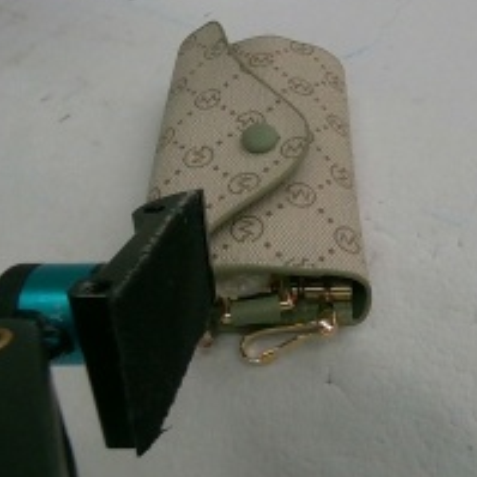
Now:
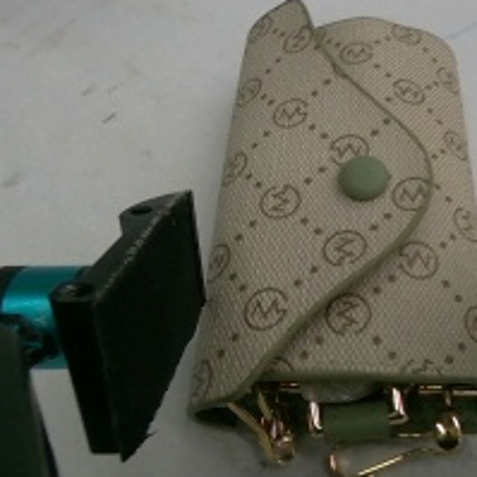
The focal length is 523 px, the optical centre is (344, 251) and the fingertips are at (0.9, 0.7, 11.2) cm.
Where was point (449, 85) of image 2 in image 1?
[334, 84]
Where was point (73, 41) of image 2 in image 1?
[32, 61]
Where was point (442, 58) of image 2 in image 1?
[329, 65]
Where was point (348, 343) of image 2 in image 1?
[246, 247]
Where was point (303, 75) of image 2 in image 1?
[218, 73]
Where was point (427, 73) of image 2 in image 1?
[317, 75]
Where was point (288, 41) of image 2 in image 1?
[208, 51]
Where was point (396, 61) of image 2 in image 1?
[292, 65]
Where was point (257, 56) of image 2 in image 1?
[184, 63]
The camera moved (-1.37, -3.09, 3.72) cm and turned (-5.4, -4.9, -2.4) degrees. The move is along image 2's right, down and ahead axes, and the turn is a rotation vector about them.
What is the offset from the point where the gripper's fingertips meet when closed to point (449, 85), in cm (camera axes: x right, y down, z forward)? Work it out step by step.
In image 1: (334, 84)
Lens distortion: small
Corrected for the turn = (334, 84) rotated by (5.4, 4.9, 2.4) degrees = (388, 28)
Parallax in x = 388 - 449 = -61 px
Pixels from centre = 388 - 344 = 44 px
Depth = (focal length * move right - pixels from centre * move ahead) / parallax = (523 * (-1.37) - 44 * 3.72) / (-61) = (-716.51 - 163.68) / (-61) = -880.19 / (-61) = 14.4 cm
Right of the camera = (x - centre x) * depth / focal length = (449 - 344) * 14.4 / 523 = 2.9 cm
Down from the camera = (y - centre y) * depth / focal length = (85 - 251) * 14.4 / 523 = -4.6 cm
From the fingertips = (right, down, depth) - fingertips = (2.9, -4.6, 14.4) - (0.9, 0.7, 11.2) = (2.0, -5.3, 3.2) cm
Is that point where the fingertips would close? no
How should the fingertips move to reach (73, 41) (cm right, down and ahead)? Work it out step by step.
In image 1: (32, 61)
Lens distortion: small
Corrected for the turn = (32, 61) rotated by (5.4, 4.9, 2.4) degrees = (88, 1)
Parallax in y = 1 - 41 = -40 px
Pixels from centre = 1 - 251 = -250 px
Depth = (focal length * move down - pixels from centre * move ahead) / parallax = (523 * (-3.09) - (-250) * 3.72) / (-40) = (-1616.07 - (-930)) / (-40) = -686.07 / (-40) = 17.2 cm
Right of the camera = (x - centre x) * depth / focal length = (73 - 344) * 17.2 / 523 = -8.9 cm
Down from the camera = (y - centre y) * depth / focal length = (41 - 251) * 17.2 / 523 = -6.9 cm
From the fingertips = (right, down, depth) - fingertips = (-8.9, -6.9, 17.2) - (0.9, 0.7, 11.2) = (-9.8, -7.6, 6.0) cm
Is that point where the fingertips would close? no
